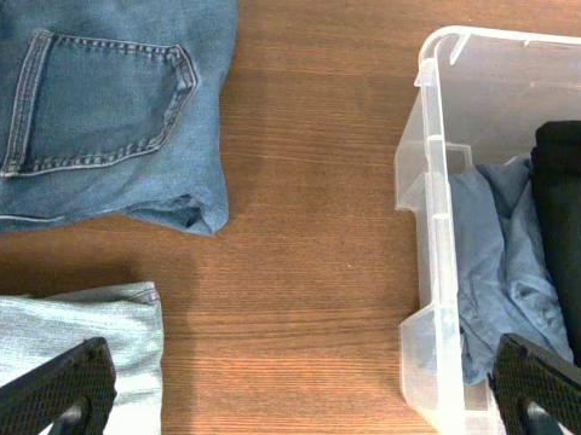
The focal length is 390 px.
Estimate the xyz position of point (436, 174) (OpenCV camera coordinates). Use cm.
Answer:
(8.5, -2.5, 22.6)

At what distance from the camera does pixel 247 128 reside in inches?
15.27

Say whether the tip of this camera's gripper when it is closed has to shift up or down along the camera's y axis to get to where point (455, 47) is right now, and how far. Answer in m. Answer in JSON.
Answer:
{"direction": "up", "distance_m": 0.147}

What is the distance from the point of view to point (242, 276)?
343 mm

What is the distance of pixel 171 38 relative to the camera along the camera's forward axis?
371mm

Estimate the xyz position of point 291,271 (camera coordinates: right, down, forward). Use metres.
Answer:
(0.001, 0.047, 0.345)

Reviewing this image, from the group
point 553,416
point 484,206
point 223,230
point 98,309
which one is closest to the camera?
point 553,416

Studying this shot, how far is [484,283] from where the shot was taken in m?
0.28

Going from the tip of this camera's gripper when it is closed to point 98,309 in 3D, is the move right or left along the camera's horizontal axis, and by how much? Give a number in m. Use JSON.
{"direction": "left", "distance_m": 0.137}

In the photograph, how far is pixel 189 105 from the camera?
1.088 feet

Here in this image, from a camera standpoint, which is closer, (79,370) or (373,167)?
(79,370)

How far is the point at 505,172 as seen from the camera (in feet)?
1.06

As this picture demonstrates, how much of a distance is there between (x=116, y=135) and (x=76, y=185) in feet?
0.17

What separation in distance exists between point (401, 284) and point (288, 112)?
0.652 feet

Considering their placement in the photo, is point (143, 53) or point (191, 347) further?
point (143, 53)

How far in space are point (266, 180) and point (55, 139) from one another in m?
0.18

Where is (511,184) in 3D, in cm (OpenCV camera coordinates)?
(18.5, -2.8, 32.0)

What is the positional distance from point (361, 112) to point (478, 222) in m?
0.16

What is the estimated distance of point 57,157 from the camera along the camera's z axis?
12.89 inches

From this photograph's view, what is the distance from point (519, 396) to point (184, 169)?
10.55 inches

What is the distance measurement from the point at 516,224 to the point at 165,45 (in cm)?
34.6

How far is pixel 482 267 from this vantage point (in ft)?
0.95

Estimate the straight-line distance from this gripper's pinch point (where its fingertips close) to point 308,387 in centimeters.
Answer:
24.4

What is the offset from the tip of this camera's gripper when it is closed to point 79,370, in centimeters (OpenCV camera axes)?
(-4.7, -0.2, -1.2)

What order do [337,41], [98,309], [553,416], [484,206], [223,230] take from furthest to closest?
1. [337,41]
2. [223,230]
3. [484,206]
4. [98,309]
5. [553,416]

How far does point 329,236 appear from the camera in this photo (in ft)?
1.17

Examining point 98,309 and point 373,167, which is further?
point 373,167
